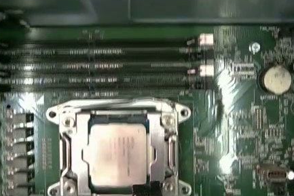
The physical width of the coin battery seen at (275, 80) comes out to 0.022 meters.
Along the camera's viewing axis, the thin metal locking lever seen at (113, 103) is 0.191 meters out.
